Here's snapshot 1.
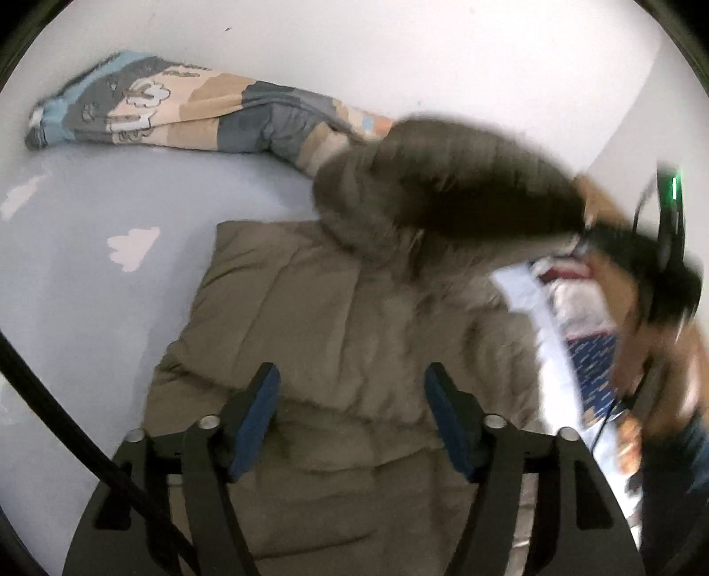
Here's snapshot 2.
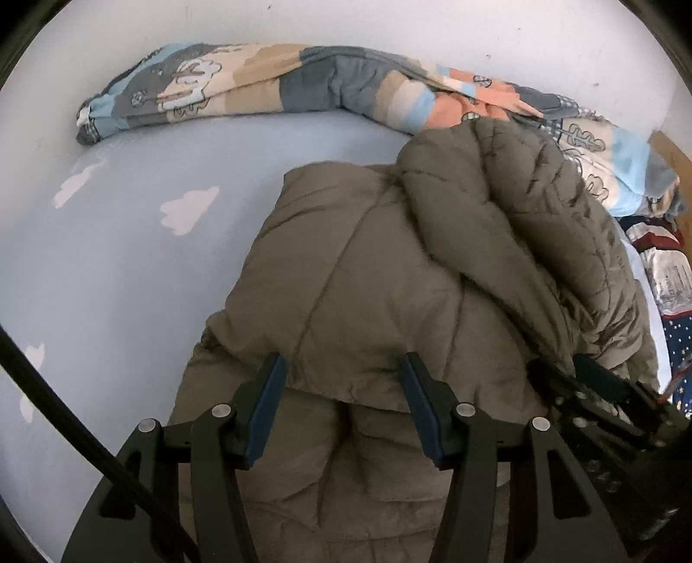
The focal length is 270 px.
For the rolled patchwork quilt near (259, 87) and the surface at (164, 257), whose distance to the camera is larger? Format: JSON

{"value": "rolled patchwork quilt near (259, 87)"}

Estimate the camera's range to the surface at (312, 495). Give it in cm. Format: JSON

{"value_cm": 11.2}

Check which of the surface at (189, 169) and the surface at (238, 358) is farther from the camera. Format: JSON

{"value": "surface at (189, 169)"}

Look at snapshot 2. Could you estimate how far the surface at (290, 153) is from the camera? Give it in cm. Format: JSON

{"value_cm": 34.1}

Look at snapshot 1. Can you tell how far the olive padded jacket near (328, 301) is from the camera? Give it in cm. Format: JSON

{"value_cm": 23.4}

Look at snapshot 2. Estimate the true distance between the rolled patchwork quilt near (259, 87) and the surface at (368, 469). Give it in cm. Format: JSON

{"value_cm": 55.9}

